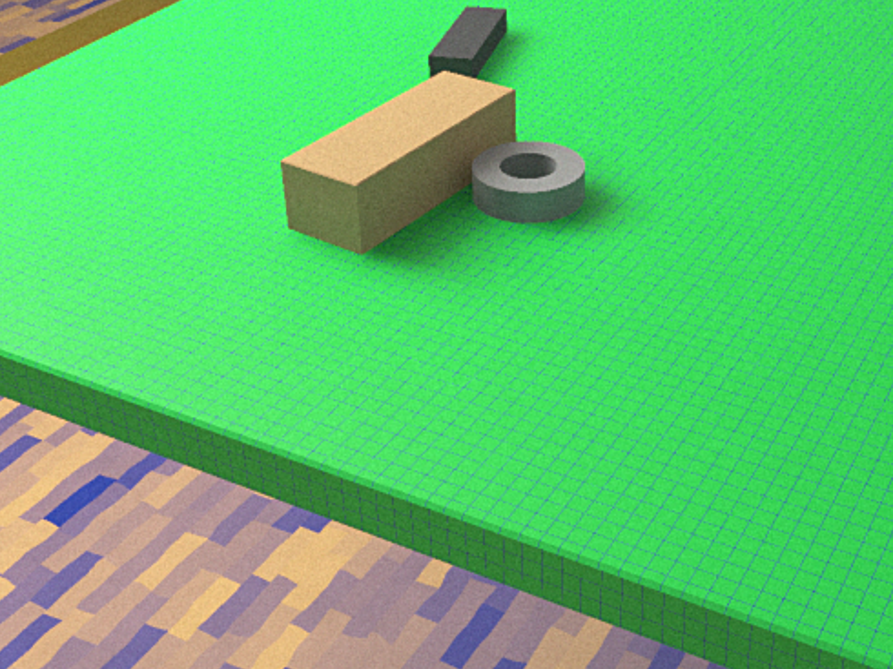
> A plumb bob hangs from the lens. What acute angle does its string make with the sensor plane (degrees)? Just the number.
34
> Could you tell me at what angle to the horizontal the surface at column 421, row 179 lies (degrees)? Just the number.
90
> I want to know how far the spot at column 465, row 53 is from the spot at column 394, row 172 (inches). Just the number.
8.3
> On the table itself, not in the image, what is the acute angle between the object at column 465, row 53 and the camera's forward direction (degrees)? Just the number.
18
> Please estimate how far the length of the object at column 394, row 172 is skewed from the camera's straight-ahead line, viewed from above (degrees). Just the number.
39
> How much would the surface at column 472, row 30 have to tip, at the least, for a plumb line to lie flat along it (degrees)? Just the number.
90
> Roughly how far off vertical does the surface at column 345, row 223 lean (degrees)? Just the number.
0
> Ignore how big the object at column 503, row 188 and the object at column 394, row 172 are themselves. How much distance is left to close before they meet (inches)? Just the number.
0.2
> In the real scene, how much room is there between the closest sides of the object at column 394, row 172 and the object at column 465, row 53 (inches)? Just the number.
3.1
